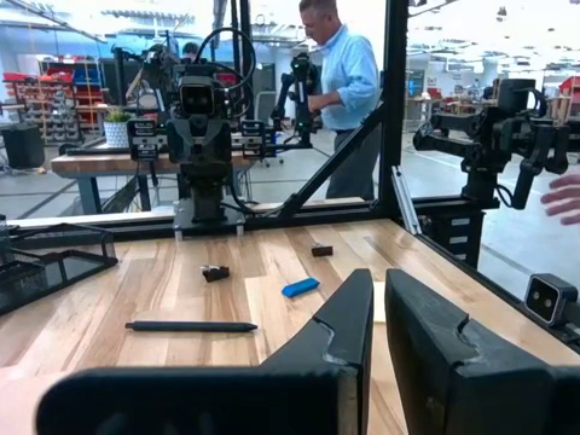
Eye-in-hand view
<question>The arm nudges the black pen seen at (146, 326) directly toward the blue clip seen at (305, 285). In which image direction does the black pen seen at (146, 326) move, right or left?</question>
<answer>Right.</answer>
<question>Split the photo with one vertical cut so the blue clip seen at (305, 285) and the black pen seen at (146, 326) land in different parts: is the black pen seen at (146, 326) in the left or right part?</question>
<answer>Left.</answer>
